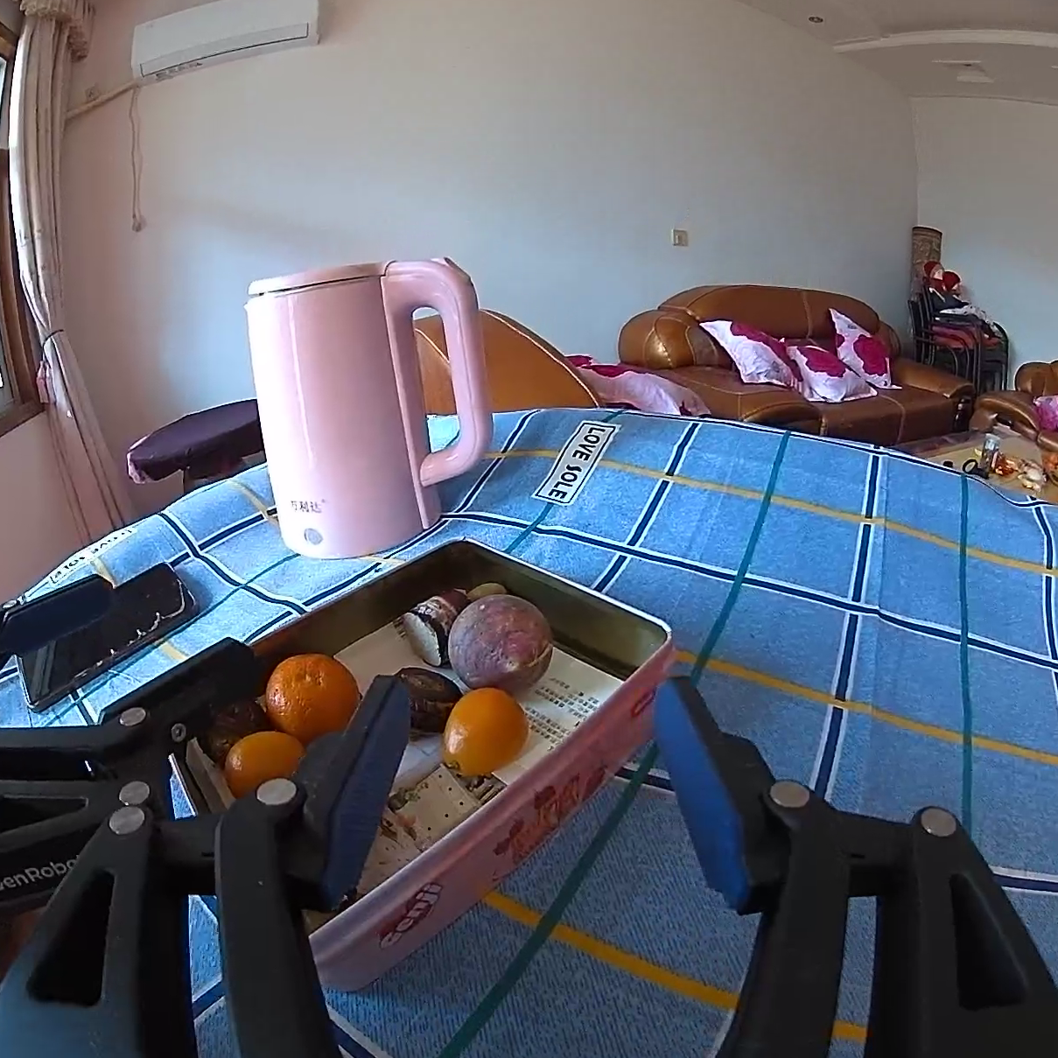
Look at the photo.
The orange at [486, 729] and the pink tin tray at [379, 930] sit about 0.09 metres from each other.
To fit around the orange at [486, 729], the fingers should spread 0.03 metres.
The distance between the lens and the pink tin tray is 0.13 metres.
